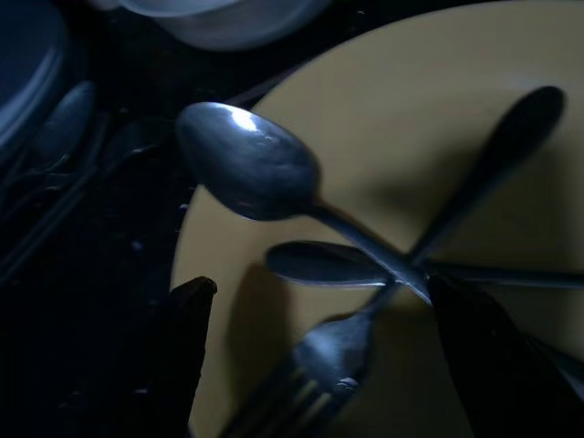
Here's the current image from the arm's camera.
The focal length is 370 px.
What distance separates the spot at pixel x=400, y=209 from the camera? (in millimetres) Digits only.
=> 129
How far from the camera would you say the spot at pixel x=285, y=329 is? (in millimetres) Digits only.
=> 121
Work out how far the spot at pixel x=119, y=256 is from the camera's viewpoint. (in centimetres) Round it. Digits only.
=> 17
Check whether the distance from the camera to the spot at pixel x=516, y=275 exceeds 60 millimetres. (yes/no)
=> Yes
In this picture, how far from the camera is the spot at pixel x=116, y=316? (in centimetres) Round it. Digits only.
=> 16
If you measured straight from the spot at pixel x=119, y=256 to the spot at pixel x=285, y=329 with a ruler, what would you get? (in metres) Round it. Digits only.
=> 0.10
